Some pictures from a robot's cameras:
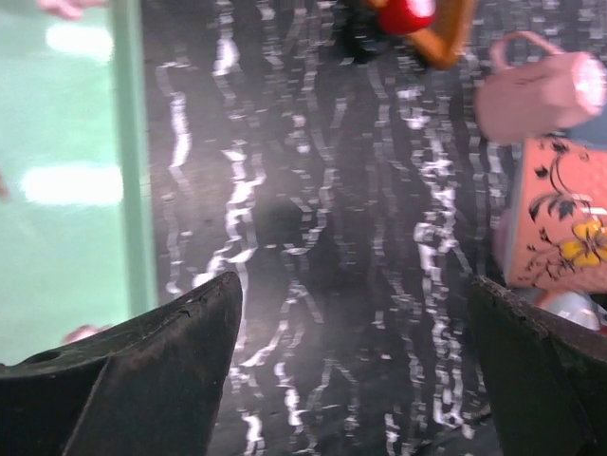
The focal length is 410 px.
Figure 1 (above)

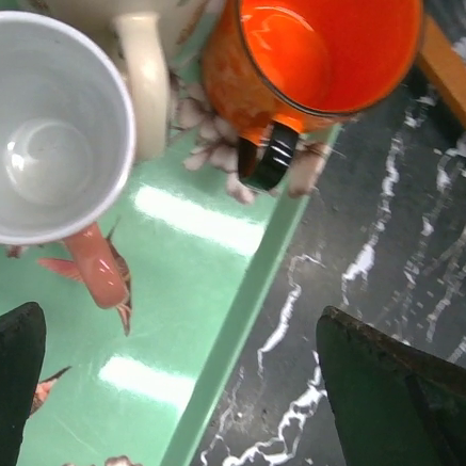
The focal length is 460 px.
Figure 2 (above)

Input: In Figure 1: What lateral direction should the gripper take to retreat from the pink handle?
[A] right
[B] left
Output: [B] left
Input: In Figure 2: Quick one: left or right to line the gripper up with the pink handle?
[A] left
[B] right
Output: [A] left
